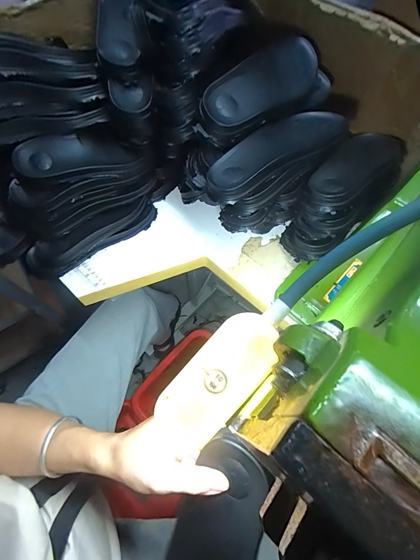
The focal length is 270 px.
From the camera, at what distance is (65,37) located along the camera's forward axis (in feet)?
1.59

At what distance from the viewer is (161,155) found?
0.53m

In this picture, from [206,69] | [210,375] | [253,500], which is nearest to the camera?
[210,375]

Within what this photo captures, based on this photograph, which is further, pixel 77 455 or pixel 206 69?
pixel 206 69

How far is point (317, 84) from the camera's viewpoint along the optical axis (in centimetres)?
44.4

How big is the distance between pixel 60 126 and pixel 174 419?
47.5 centimetres

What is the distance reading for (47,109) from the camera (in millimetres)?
425

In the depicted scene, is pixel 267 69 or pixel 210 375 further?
pixel 267 69

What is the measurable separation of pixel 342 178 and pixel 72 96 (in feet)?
1.42

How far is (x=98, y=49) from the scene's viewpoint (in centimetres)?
39.7

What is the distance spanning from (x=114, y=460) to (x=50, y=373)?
34.5 cm

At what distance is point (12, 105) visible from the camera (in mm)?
409

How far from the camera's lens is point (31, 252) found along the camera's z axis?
18.66 inches

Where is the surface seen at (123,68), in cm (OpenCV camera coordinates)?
(-12.8, -31.5, 40.5)

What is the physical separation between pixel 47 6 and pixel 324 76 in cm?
47.1

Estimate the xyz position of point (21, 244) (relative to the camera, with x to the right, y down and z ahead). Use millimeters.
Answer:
(-326, -62, 470)

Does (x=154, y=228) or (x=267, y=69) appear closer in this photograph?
(x=267, y=69)

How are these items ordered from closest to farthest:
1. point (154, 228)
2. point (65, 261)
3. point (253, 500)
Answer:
point (253, 500)
point (65, 261)
point (154, 228)

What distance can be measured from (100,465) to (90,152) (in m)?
0.43

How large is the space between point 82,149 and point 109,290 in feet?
0.76

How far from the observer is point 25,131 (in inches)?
16.26

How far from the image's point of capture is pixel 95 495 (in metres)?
0.39

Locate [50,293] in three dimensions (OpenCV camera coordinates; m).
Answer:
(-0.545, 0.046, 0.929)
